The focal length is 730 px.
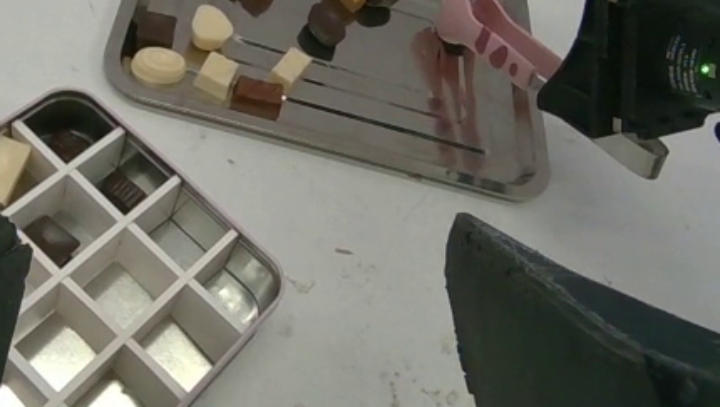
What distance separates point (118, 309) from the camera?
40.3 cm

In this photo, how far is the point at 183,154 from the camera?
0.481 metres

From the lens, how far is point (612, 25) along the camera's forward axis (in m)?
0.438

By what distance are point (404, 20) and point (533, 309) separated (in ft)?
1.806

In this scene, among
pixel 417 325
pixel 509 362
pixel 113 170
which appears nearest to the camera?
pixel 509 362

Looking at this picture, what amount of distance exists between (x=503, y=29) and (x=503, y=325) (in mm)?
491

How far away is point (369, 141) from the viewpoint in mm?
548

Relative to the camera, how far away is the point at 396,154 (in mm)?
547

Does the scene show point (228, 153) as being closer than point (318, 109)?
Yes

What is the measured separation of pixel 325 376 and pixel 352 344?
2.8 cm

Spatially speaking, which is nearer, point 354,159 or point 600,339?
point 600,339

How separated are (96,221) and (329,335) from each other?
0.160 m

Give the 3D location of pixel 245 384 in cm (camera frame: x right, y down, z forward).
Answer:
(-6.7, 10.4, 42.4)

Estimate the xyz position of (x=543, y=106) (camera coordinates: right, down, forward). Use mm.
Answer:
(127, -69, 531)

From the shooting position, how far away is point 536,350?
0.108m

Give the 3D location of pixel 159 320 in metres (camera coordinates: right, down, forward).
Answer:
(-0.112, 0.065, 0.398)

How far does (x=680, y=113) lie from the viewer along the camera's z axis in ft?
1.496

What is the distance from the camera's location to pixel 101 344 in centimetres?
37.3

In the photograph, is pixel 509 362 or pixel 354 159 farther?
pixel 354 159

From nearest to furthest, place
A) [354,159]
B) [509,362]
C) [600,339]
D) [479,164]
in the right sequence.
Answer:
[600,339], [509,362], [354,159], [479,164]

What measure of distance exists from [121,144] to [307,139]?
5.84 inches

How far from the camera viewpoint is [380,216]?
0.519 metres

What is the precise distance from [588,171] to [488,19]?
148mm
